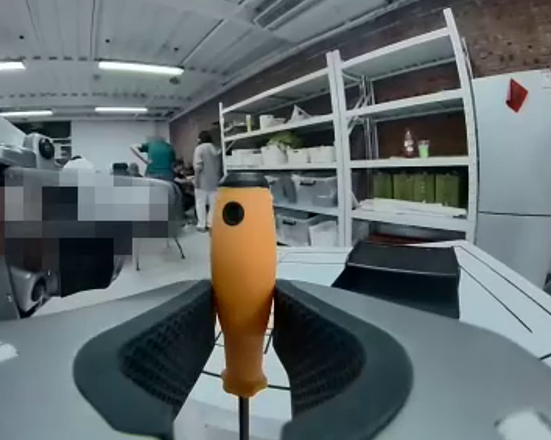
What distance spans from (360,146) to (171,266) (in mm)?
2476

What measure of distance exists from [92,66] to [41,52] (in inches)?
35.98

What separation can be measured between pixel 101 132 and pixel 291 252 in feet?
20.86

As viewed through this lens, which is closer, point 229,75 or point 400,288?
point 400,288

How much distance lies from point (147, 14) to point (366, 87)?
2.69m

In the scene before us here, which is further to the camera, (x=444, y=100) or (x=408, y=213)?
(x=408, y=213)

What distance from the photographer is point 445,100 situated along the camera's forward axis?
1.30 metres

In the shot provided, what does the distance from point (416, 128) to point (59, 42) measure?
451.4 centimetres

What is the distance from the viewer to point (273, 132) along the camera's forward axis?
2.85m

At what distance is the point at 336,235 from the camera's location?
2.29 m

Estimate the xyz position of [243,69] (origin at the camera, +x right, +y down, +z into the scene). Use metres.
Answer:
(-0.523, -2.676, 3.610)

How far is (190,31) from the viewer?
2.38 meters

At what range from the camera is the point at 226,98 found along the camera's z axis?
13.783 feet

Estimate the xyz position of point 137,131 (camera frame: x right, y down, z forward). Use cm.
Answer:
(-353.5, -217.2, 510.2)

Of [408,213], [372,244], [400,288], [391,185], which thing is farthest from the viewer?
[391,185]

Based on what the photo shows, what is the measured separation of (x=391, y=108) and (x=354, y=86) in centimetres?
99.0

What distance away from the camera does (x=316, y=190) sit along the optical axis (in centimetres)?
222.8

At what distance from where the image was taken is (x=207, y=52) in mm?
3058

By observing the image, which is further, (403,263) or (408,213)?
(408,213)

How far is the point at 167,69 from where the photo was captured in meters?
2.72

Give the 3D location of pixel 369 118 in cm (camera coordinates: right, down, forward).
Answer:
(100.5, -100.2, 224.1)

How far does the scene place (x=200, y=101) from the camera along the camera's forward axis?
480.6cm

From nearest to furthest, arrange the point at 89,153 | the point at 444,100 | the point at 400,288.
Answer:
the point at 400,288 < the point at 444,100 < the point at 89,153
